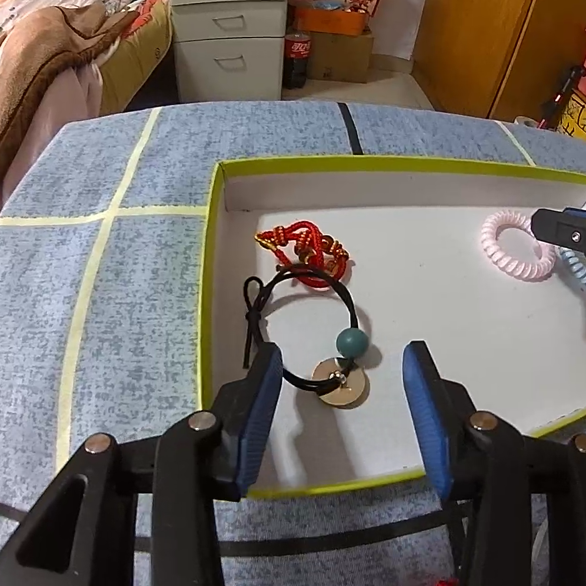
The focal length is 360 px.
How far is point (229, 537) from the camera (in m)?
0.097
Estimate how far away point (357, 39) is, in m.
1.279
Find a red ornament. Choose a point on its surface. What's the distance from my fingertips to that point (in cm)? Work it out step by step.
Where the fingertips would meet: at (339, 353), depth: about 13.1 cm
Red ornament: at (311, 245), depth: about 16.1 cm
Ahead = object depth - fingertip depth = 16.1 - 13.1 = 3.0 cm
Right of the fingertips: about -1.3 cm
Down from the fingertips: about -4.1 cm
Distance = sqrt(ahead^2 + right^2 + down^2) = sqrt(3.0^2 + (-1.3)^2 + (-4.1)^2) = 5.2 cm
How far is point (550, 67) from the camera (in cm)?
81.2
